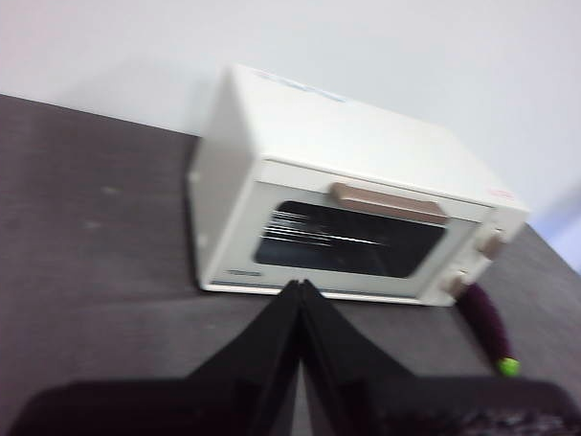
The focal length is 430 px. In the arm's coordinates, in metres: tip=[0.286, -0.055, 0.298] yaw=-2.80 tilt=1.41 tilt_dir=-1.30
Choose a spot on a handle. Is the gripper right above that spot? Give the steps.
Handle: pixel (361, 200)
Where the gripper would land: below the picture
Error right in the picture ≈ 0.095 m
Error up in the picture ≈ 0.259 m
Picture right, in the arm's axes = (cos(yaw), sin(yaw)) = (cos(-2.80), sin(-2.80)) = (-0.942, -0.335)
Picture up, in the arm's axes = (-sin(yaw), cos(yaw)) = (0.335, -0.942)
Move = error right · picture right + error up · picture up = 0.095 · (-0.942, -0.335) + 0.259 · (0.335, -0.942) = (-0.003, -0.276) m
Target = tip + move = (0.286, -0.055) + (-0.003, -0.276) = (0.283, -0.331) m
Length of the move = √((-0.003)² + (-0.276)²) = 0.276 m
Lined up (within 0.02 m)? 0.276 ≥ 0.02, so no
